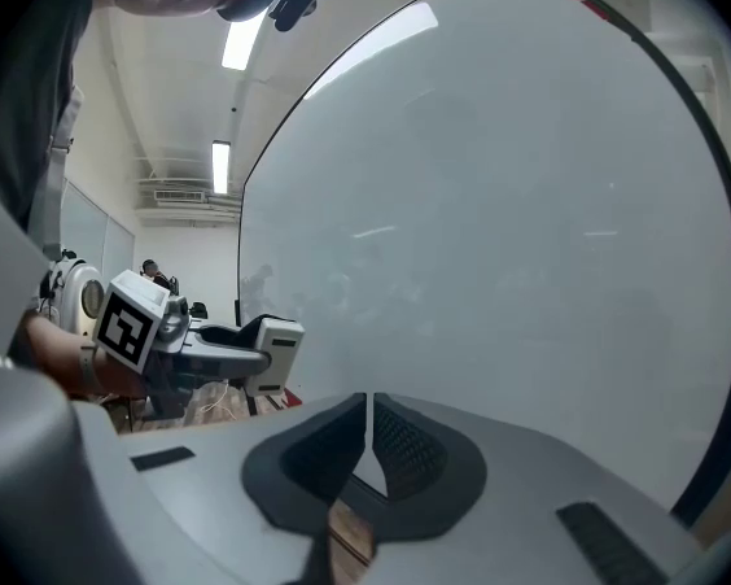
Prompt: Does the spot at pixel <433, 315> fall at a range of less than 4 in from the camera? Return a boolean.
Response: false

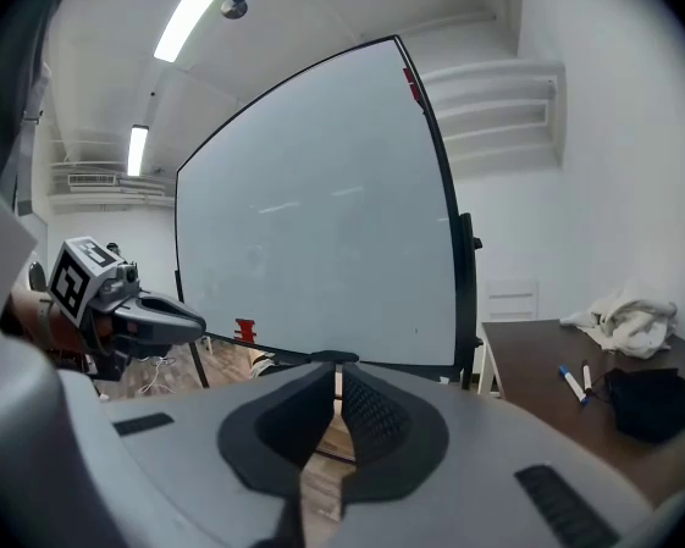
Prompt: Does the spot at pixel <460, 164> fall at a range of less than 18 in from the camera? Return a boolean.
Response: false

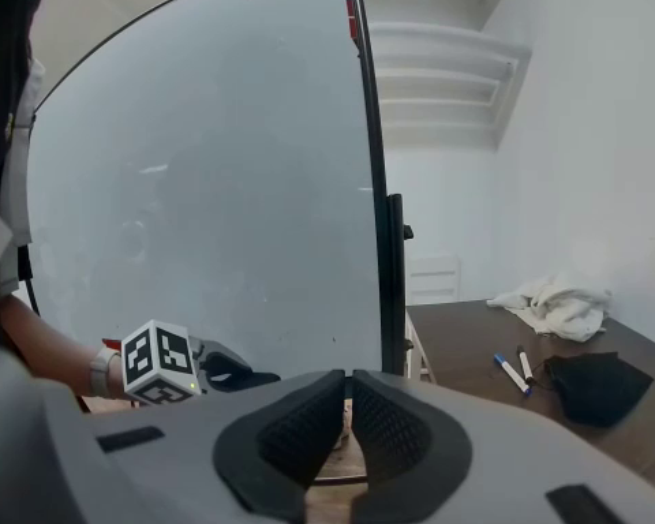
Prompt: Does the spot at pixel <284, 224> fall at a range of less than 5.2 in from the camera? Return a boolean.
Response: false

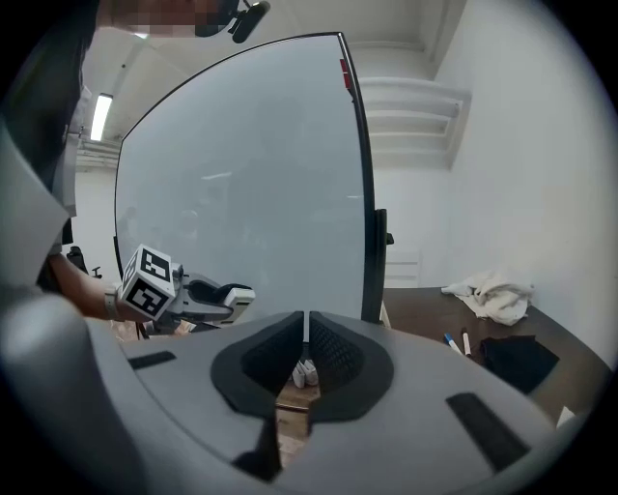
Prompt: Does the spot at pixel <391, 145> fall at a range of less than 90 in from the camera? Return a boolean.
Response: true

